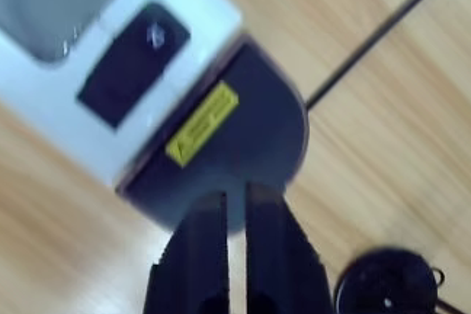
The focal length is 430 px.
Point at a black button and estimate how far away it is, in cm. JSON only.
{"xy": [144, 50], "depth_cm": 16.2}
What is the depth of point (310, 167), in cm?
41.1
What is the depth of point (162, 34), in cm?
16.3
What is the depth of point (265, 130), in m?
0.23
